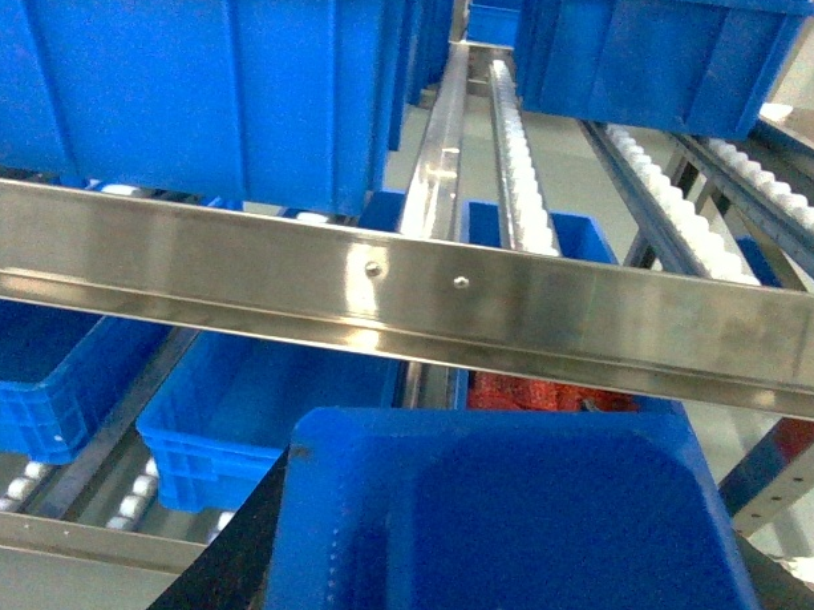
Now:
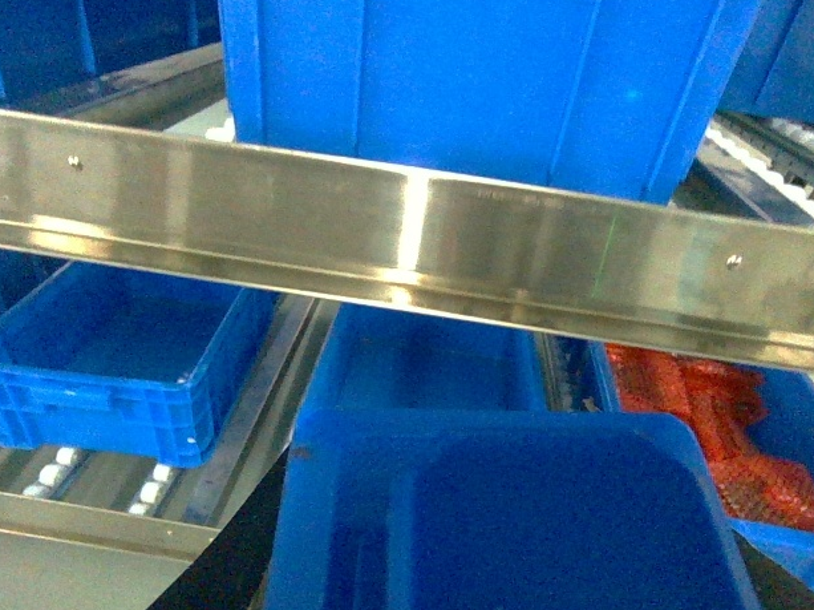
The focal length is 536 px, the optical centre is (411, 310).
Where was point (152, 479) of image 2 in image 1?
[23, 475]
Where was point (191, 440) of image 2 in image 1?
[58, 438]
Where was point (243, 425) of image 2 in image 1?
[119, 424]
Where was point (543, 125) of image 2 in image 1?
[219, 145]
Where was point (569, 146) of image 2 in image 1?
[248, 164]
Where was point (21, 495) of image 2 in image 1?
out of view
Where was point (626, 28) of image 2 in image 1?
[260, 57]
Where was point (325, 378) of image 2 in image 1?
[184, 378]
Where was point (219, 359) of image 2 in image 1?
[91, 360]
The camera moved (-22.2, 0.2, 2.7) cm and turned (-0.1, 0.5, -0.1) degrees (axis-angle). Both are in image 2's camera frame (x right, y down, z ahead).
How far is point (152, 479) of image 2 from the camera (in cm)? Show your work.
Same point in image 1: (23, 475)
Lens distortion: small
Without the rotation = (23, 475) rotated by (0.1, -0.5, 0.1) degrees = (16, 474)
Shift in x = 16 − 152 = -136 px
Pixels from centre = 16 − 411 = -395 px
Depth = (focal length × move right − pixels from centre × move ahead) ÷ shift = (536 × (-22.2) − (-395) × 2.7) ÷ (-136) = (-11899.2 − (-1066.5)) ÷ (-136) = -10832.7 ÷ (-136) = 79.7 cm
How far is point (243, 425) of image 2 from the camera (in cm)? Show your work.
Same point in image 1: (119, 424)
Lens distortion: small
Without the rotation = (119, 424) rotated by (0.1, -0.5, 0.1) degrees = (113, 423)
Shift in x = 113 − 243 = -130 px
Pixels from centre = 113 − 411 = -298 px
Depth = (focal length × move right − pixels from centre × move ahead) ÷ shift = (536 × (-22.2) − (-298) × 2.7) ÷ (-130) = (-11899.2 − (-804.6)) ÷ (-130) = -11094.6 ÷ (-130) = 85.3 cm
